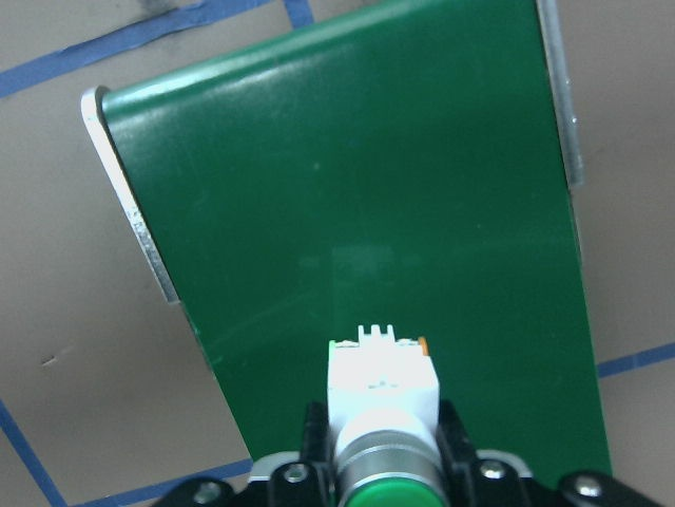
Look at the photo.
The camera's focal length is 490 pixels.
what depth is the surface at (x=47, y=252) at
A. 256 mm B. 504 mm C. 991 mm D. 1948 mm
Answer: A
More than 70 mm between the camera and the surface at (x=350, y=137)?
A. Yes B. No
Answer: A
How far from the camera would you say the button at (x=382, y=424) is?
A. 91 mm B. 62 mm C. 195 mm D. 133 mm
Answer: D
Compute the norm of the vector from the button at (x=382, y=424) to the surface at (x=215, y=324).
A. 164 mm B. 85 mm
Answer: B
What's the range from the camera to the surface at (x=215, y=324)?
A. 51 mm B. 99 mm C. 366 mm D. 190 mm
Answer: D
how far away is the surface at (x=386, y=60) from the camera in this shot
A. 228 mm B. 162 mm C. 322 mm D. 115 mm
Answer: B
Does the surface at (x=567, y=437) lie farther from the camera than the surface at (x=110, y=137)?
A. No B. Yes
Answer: B
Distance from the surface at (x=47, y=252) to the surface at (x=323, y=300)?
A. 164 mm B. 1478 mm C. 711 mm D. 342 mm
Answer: A
